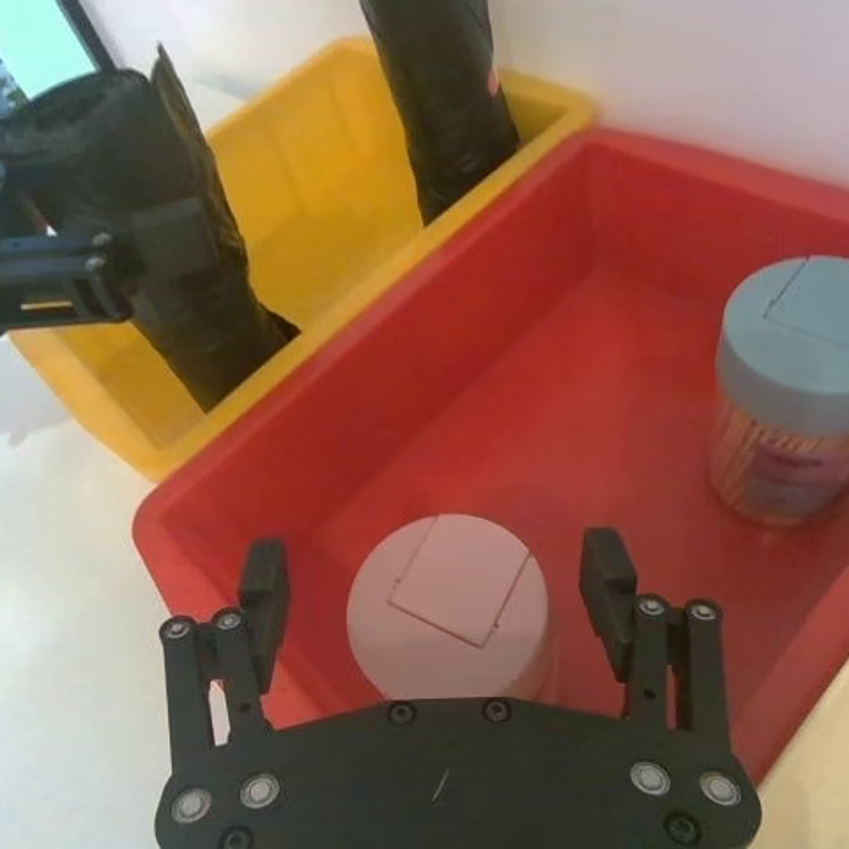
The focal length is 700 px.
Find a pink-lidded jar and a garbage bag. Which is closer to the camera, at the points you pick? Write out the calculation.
Pink-lidded jar: pixel (448, 637), depth ≈ 16.8 cm
Garbage bag: pixel (198, 294), depth ≈ 23.2 cm
Comparison: 16.8 < 23.2
Answer: pink-lidded jar
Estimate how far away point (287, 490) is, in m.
0.26
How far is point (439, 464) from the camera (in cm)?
28.9
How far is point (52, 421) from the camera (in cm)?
36.3
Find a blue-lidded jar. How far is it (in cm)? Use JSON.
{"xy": [816, 381], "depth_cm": 17.5}
